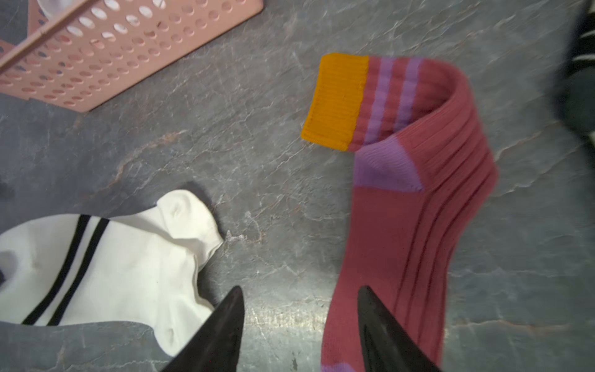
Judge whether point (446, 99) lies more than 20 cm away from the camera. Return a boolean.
false
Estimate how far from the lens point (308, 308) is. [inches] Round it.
Around 6 in.
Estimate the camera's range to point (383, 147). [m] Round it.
About 0.13 m from the camera.
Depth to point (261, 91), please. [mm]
Somewhere near 198 mm.
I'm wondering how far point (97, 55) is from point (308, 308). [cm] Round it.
Roughly 29 cm.
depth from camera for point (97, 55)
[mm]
The camera is 200 mm from point (97, 55).
